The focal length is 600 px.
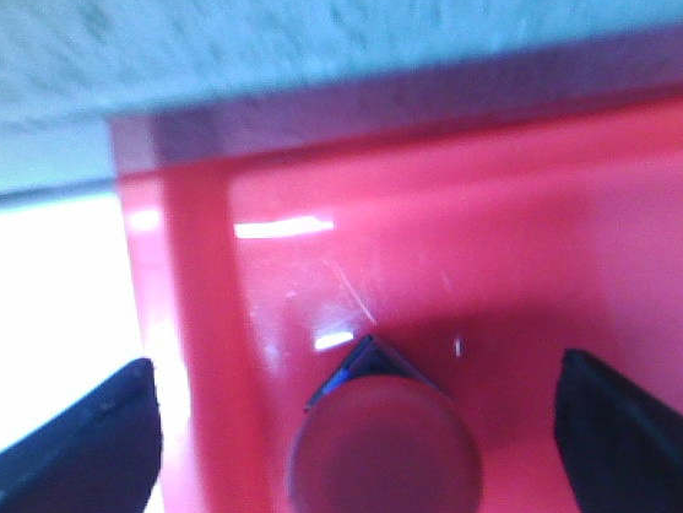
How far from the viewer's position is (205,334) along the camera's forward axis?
17.8cm

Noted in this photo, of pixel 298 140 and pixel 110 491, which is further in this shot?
pixel 298 140

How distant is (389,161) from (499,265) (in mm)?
49

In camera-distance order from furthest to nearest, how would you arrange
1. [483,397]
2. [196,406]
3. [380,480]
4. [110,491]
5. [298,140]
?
[483,397] → [196,406] → [298,140] → [380,480] → [110,491]

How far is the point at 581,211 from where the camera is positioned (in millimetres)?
193

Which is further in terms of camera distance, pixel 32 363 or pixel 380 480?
pixel 32 363

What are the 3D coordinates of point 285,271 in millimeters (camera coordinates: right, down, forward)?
(-18, 5, 197)

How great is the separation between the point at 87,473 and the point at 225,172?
11.9cm

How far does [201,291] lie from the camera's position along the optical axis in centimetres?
18.0

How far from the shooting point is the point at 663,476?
0.080 meters

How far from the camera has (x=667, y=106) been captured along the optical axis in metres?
0.190

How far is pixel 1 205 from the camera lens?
0.204m

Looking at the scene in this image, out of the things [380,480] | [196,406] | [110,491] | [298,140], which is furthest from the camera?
[196,406]

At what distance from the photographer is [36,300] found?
0.202m

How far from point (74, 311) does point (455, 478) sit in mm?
139

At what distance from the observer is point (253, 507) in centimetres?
18.5

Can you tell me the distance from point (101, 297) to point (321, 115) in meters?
0.114

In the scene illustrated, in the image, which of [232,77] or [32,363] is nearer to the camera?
[232,77]

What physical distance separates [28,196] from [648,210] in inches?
7.93

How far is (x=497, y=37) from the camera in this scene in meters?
0.102

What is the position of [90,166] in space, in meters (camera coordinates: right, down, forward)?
(-0.058, -0.021, 0.141)

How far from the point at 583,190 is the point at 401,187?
0.058 meters

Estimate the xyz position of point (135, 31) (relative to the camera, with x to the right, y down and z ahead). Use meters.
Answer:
(-0.036, -0.039, 0.105)
